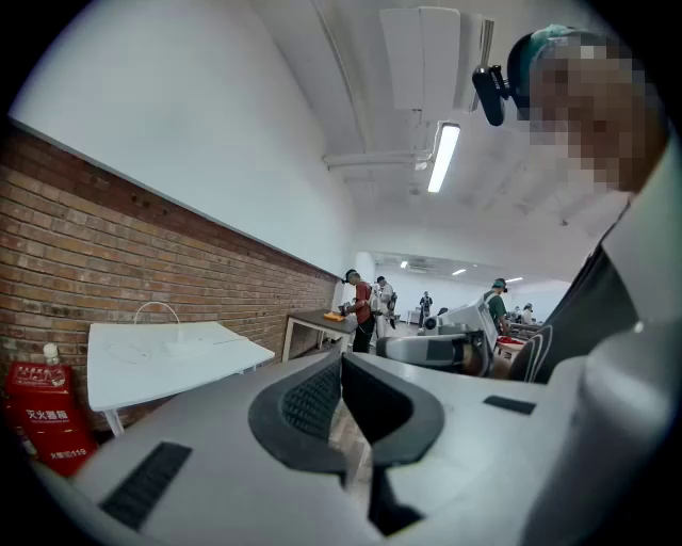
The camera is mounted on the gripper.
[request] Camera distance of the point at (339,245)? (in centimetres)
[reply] 299.0 centimetres
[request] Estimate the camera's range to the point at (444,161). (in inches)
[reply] 63.3 inches
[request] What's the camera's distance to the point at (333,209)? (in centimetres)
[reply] 249.0 centimetres
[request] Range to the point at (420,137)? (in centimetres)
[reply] 162.2 centimetres
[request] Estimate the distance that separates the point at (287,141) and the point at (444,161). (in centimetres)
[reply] 188.9 centimetres
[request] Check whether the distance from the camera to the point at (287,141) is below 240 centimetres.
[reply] yes
